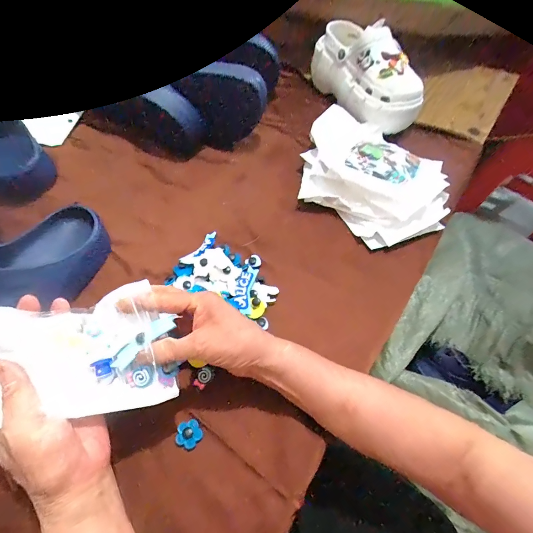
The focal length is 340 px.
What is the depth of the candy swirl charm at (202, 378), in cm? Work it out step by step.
Opposite edges: (210, 366), (197, 388)
Physical size: about 2.7 cm
Size in pixels = sqrt((210 - 197)^2 + (388 - 366)^2) = 26 px
Distance from the camera = focal length * physical size / size in pixels = 340 * 2.7 / 26 = 35.3 cm
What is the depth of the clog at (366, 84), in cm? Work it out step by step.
Opposite edges: (383, 19), (383, 133)
Physical size: about 19.9 cm
Size in pixels = 133 - 19 = 114 px
Distance from the camera = focal length * physical size / size in pixels = 340 * 19.9 / 114 = 59.4 cm
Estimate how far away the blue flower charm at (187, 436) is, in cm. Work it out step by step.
Opposite edges: (190, 419), (190, 451)
Physical size: about 3.1 cm
Size in pixels = 451 - 419 = 32 px
Distance from the camera = focal length * physical size / size in pixels = 340 * 3.1 / 32 = 32.9 cm
